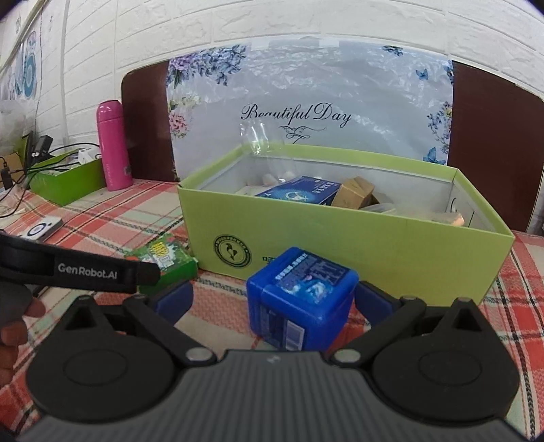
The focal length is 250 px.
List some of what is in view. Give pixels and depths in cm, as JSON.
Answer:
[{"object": "small green box", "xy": [164, 259], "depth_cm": 22.8}, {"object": "blue cube box", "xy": [301, 300], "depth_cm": 13.8}, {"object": "big light green box", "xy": [374, 245], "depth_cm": 16.7}]

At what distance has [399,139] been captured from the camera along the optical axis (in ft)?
1.052

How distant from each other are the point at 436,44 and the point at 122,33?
65.2 centimetres

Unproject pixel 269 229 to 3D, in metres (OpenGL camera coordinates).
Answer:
(-0.002, -0.006, -0.189)

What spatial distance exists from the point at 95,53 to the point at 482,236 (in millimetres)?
849

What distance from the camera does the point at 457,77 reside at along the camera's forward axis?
0.245 meters

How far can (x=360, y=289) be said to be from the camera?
0.126m

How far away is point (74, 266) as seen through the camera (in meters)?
0.095

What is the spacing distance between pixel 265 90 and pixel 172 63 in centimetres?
20.4

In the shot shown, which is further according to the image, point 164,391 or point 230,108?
point 230,108

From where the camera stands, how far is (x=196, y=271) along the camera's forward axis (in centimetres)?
23.2

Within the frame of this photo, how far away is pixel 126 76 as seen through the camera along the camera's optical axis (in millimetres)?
436

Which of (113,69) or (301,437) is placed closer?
(301,437)

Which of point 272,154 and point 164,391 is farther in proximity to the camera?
point 272,154

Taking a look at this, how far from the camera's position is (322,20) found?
0.295 m

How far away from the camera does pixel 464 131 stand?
27.5 cm

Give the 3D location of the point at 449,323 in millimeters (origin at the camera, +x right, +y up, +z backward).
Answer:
(58, -33, -63)

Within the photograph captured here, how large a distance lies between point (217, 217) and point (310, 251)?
7.8 cm
